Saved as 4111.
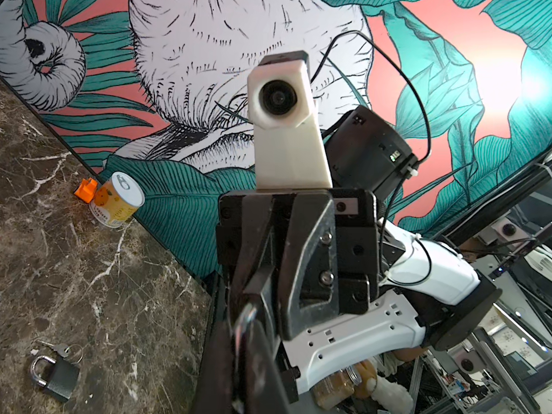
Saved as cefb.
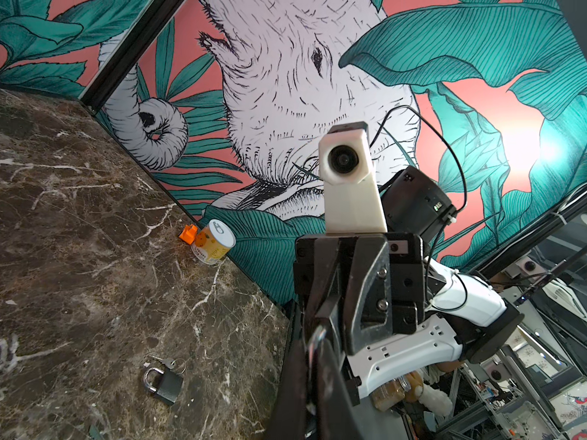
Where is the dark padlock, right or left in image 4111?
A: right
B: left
B: left
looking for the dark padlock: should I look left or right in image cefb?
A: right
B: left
B: left
